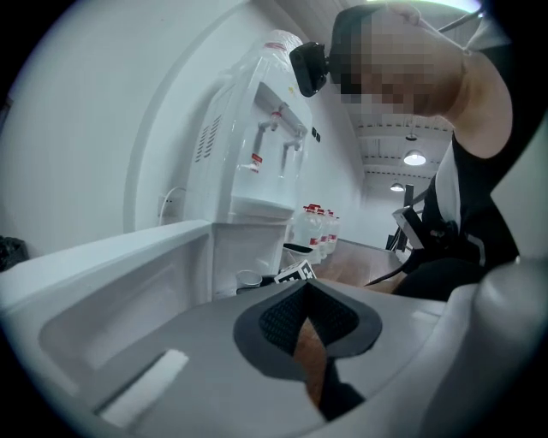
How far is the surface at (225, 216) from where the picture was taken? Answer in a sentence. From the lens, the surface at (225, 216) is about 0.8 ft away.
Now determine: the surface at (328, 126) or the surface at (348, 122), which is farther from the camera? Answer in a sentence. Of the surface at (328, 126) and the surface at (348, 122), the one sitting further away is the surface at (348, 122).
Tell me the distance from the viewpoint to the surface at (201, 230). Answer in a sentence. As far as I can tell, the surface at (201, 230) is 0.6 ft from the camera.
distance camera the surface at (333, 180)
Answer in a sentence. In this image, the depth of the surface at (333, 180) is roughly 5.9 ft.
